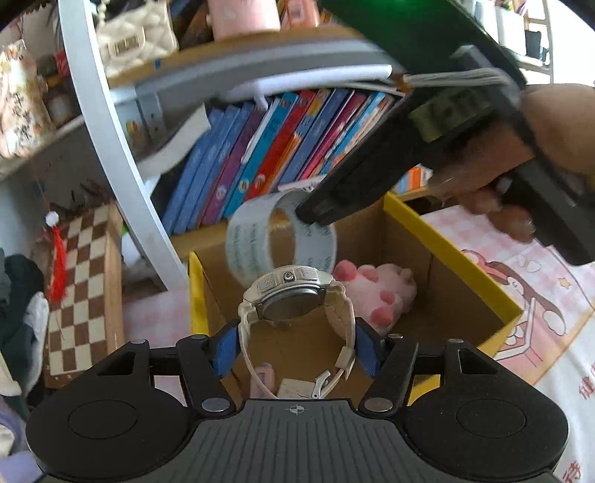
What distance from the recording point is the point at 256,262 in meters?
0.189

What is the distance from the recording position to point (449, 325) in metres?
0.260

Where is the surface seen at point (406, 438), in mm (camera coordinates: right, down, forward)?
(23, 39, 47)

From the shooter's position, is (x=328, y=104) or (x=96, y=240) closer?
(x=96, y=240)

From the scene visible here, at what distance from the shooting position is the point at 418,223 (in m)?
0.270

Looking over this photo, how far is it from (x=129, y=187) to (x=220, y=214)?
0.589 feet

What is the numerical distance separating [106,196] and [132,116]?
17.2cm

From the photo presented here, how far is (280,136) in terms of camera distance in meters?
0.420

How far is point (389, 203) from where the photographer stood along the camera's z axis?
313 mm

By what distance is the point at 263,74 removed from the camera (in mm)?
485

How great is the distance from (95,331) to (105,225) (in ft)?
0.535

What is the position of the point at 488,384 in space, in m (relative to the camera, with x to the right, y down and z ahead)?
(0.053, 0.036, 0.058)

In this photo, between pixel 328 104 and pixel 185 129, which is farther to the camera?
pixel 328 104

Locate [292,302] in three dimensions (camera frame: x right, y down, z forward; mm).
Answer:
(-3, 24, 144)

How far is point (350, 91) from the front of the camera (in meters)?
0.400

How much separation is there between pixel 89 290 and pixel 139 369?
332 millimetres

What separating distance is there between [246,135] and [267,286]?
340 mm

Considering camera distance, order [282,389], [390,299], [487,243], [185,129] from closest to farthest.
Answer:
[282,389]
[390,299]
[185,129]
[487,243]

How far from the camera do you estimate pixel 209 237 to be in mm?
447

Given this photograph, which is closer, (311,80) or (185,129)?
(311,80)

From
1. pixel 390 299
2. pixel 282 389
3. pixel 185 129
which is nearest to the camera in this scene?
pixel 282 389

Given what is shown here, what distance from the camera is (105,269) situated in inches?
12.47

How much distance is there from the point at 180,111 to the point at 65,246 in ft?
1.201
